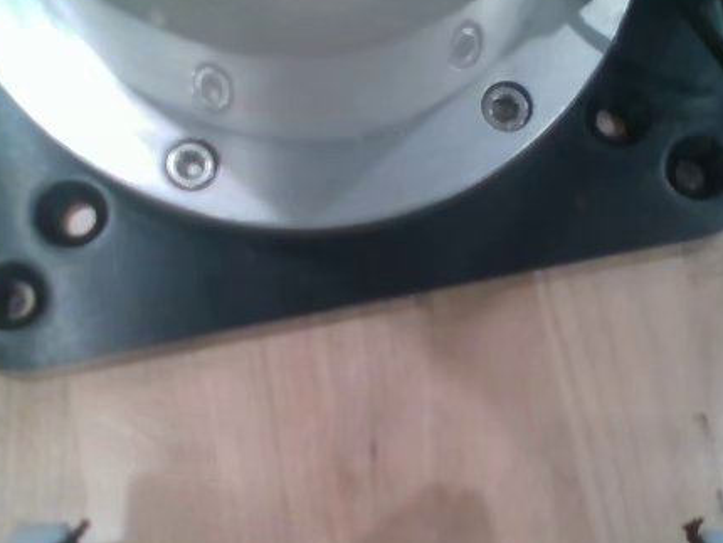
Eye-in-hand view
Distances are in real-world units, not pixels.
Query: Measure how far the spot at [61, 86] and the spot at [147, 288] are from each other.
Result: ~1.4 inches.
Query: please estimate depth for the spot at [379, 219]
Result: ~6.8 inches.
Query: Depth of the spot at [498, 311] from the viewer?
Result: ~7.3 inches.
